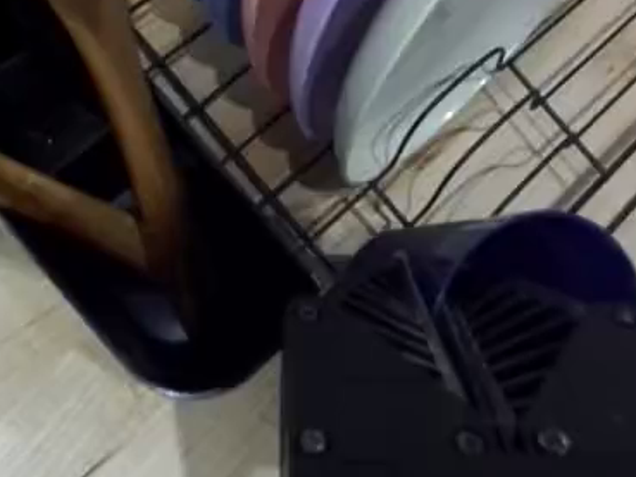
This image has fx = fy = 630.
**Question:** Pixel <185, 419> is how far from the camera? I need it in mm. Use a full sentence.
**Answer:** From where the picture was taken, pixel <185, 419> is about 277 mm away.

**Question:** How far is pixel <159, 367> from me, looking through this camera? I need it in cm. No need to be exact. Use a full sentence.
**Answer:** From the lens, pixel <159, 367> is about 18 cm away.

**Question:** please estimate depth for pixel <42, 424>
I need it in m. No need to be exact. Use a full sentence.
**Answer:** Relative to the camera, pixel <42, 424> sits at a depth of 0.26 m.

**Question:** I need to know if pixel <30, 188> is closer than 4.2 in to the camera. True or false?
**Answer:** false

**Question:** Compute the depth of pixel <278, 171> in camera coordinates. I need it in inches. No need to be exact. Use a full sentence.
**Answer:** Pixel <278, 171> sits 12 in from the camera.

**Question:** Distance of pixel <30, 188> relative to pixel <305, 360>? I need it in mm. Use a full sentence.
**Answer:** Pixel <30, 188> lies at a distance from pixel <305, 360> of about 80 mm.

